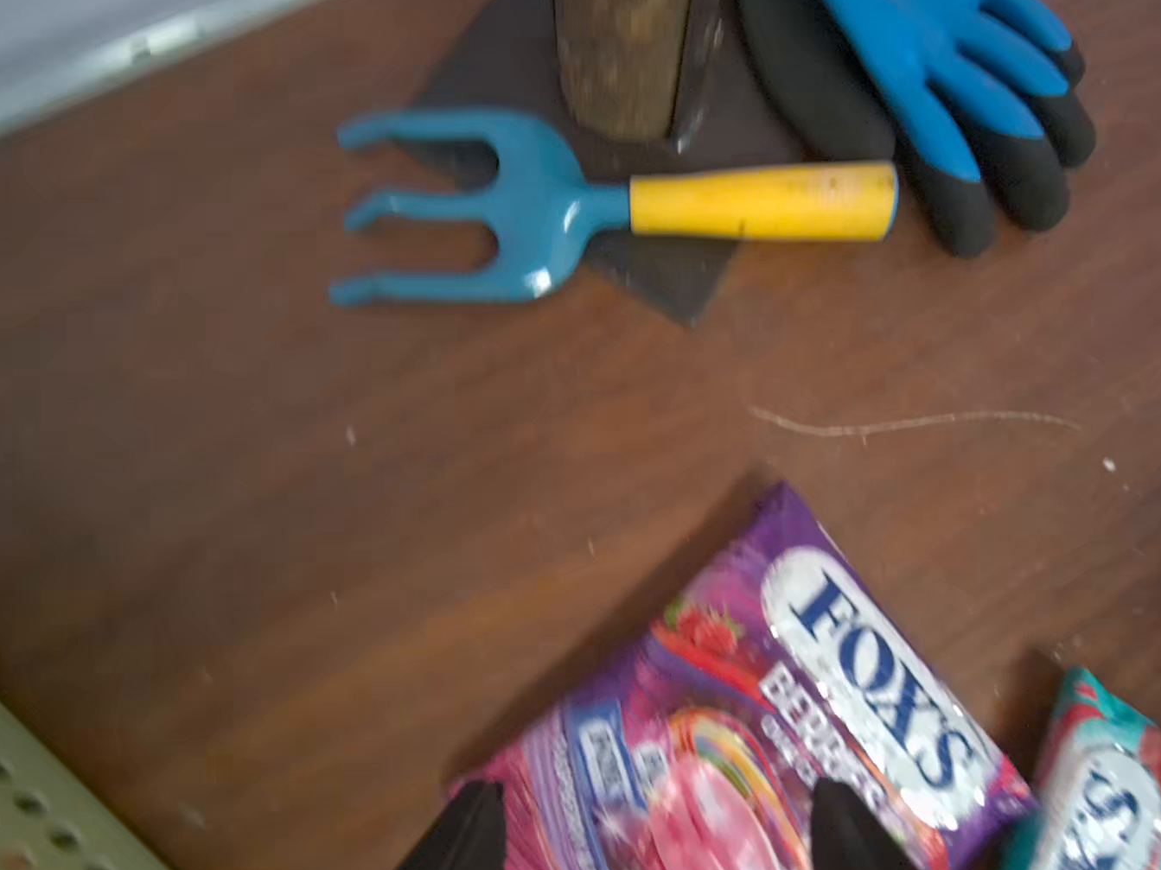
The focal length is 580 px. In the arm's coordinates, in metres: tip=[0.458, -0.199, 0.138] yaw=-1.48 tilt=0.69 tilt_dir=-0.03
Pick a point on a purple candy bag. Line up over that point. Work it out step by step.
Purple candy bag: pixel (772, 689)
Going straight down, the gripper lands at: (619, 686)
Offset right in the picture ≈ 0.050 m
Offset up in the picture ≈ -0.002 m
Picture right, in the arm's axes = (cos(yaw), sin(yaw)) = (cos(-1.48), sin(-1.48)) = (0.091, -0.996)
Picture up, in the arm's axes = (-sin(yaw), cos(yaw)) = (0.996, 0.091)
Move = offset right · picture right + offset up · picture up = 0.050 · (0.091, -0.996) + (-0.002) · (0.996, 0.091) = (0.003, -0.050) m
Target = tip + move = (0.458, -0.199) + (0.003, -0.050) = (0.461, -0.249) m
Distance to move = √(0.003² + (-0.050)²) = 0.050 m
Lined up before the move (within 0.02 m)? 0.050 ≥ 0.02, so no
